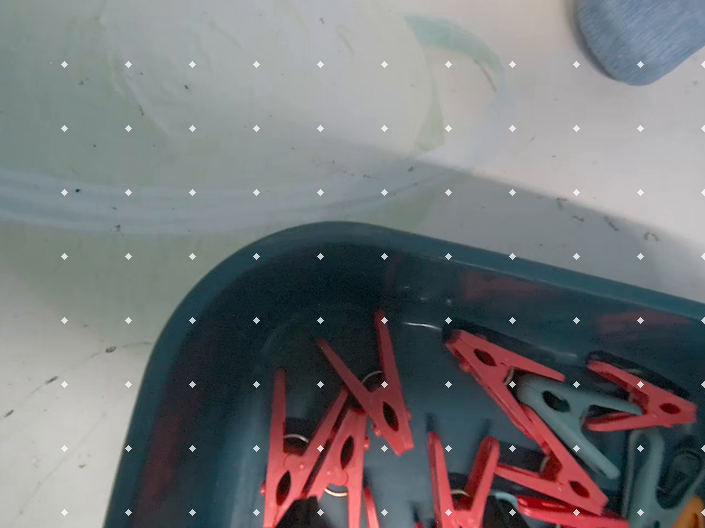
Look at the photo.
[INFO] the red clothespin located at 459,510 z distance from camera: 14 cm.
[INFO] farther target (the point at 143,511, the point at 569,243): The point at 569,243.
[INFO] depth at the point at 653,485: 14 cm.
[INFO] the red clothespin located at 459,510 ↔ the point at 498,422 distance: 4 cm.
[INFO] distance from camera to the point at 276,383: 15 cm.
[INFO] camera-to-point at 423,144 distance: 18 cm.
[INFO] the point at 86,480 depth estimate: 15 cm.
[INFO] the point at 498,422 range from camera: 16 cm.
